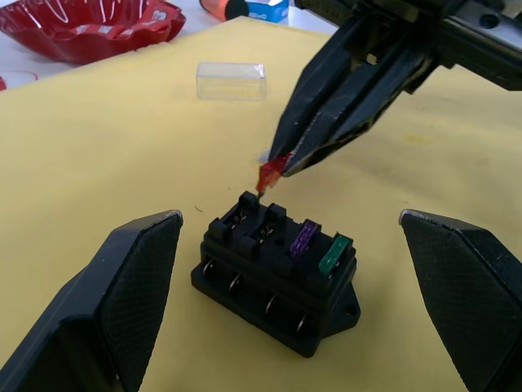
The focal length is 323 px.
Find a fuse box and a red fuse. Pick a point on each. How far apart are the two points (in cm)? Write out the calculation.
Fuse box: pixel (277, 278), depth ≈ 13.0 cm
Red fuse: pixel (269, 174), depth ≈ 13.7 cm
Difference across the image ≈ 4.2 cm
Depth difference = 13.7 − 13.0 = 0.7 cm
Straight-line distance = √(difference across the image² + depth difference²) = √(4.2² + 0.7²) = 4.3 cm
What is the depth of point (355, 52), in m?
0.136
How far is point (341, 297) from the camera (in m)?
0.138
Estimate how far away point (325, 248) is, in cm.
13.7
